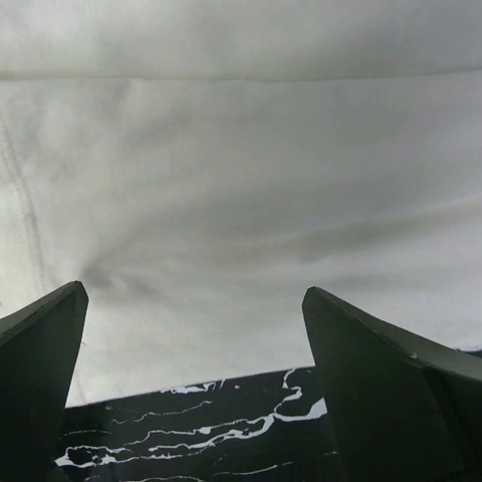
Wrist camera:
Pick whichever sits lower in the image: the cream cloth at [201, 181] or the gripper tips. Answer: In the image, the gripper tips appear lower than the cream cloth at [201, 181].
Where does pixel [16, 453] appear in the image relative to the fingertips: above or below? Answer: In the image, pixel [16, 453] is below the fingertips.
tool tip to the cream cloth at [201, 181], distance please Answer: It's 43 mm.
